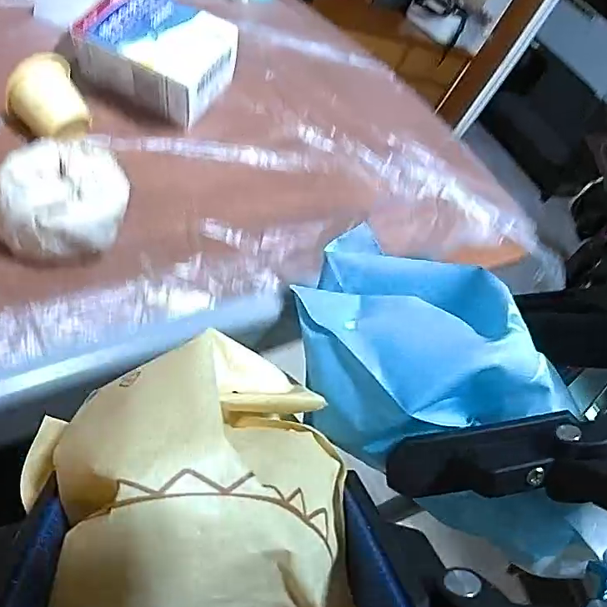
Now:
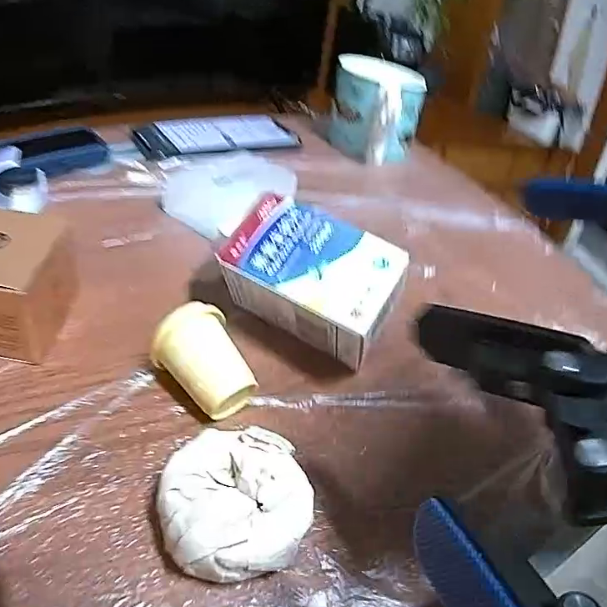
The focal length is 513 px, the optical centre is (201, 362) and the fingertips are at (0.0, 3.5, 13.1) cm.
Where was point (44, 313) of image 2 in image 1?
out of view
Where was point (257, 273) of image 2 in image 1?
[102, 40]
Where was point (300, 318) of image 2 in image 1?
[136, 77]
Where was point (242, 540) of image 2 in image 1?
[58, 204]
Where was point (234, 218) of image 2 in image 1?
[91, 4]
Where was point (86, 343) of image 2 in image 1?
out of view
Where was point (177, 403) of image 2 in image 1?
[22, 138]
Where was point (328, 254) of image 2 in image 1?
[166, 25]
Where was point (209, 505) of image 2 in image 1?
[35, 188]
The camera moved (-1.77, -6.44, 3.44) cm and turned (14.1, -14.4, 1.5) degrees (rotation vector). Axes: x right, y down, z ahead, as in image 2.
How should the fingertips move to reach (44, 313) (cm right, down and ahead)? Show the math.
In image 1: out of view, so can't triangulate
Depth by eye: about 22.4 cm
Right of the camera: about -7.1 cm
Down from the camera: about -2.2 cm
Offset = (right, down, depth) - fingertips = (-7.1, -2.2, 22.4) - (0.0, 3.5, 13.1) = (-7.1, -5.7, 9.3) cm
Would the fingertips close on that exact spot? no
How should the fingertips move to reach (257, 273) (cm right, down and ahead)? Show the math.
In image 1: (102, 40)
Lens distortion: too large to triangulate
Depth by eye: about 22.0 cm
Right of the camera = (x - centre x) * depth / focal length = (257 - 201) * 22.0 / 513 = 2.4 cm
Down from the camera = (y - centre y) * depth / focal length = (273 - 362) * 22.0 / 513 = -3.8 cm
Offset = (right, down, depth) - fingertips = (2.4, -3.8, 22.0) - (0.0, 3.5, 13.1) = (2.4, -7.3, 8.9) cm
Would the fingertips close on that exact spot? no
